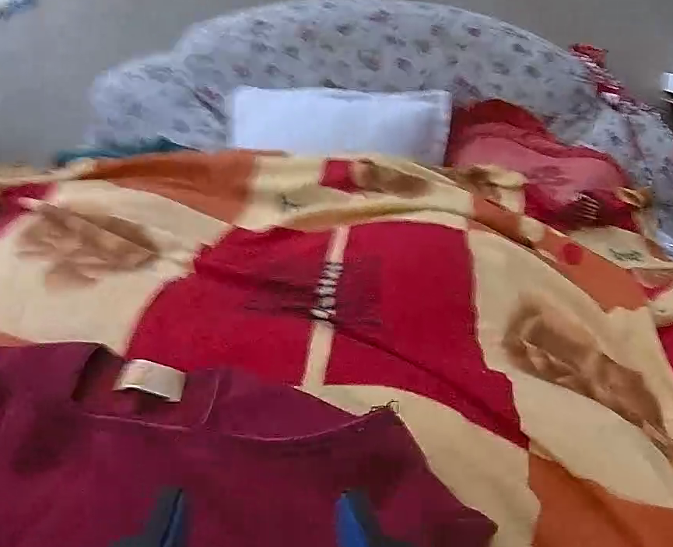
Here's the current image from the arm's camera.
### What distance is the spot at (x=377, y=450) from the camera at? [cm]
21.7 centimetres

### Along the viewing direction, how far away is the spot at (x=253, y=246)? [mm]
495 millimetres

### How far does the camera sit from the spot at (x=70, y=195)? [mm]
507 millimetres

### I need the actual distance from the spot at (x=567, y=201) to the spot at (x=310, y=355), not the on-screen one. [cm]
61.4 centimetres

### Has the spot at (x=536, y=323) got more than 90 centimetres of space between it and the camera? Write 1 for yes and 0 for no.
0

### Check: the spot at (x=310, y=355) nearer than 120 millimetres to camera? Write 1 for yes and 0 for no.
0

